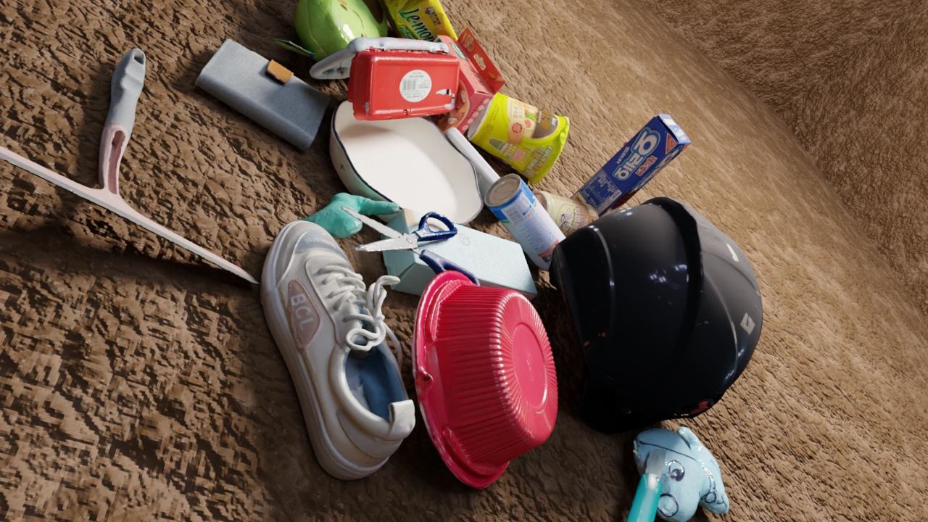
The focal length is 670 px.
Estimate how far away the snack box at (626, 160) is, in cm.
98.3
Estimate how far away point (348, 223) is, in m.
0.657
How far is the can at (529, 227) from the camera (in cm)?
84.3
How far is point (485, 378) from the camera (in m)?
0.552
